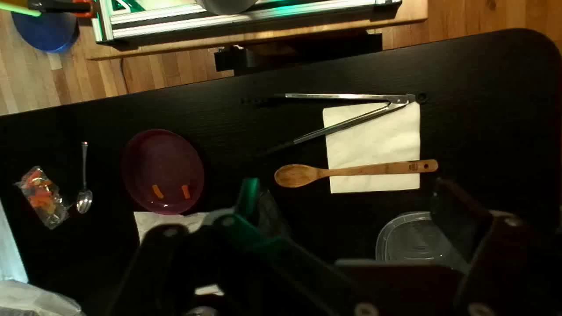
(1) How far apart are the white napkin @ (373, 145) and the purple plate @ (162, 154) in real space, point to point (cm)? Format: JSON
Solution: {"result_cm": 43.0}
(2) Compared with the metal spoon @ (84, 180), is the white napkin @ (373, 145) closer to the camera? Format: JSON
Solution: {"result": true}
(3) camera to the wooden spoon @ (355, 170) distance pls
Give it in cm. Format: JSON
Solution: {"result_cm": 61.0}
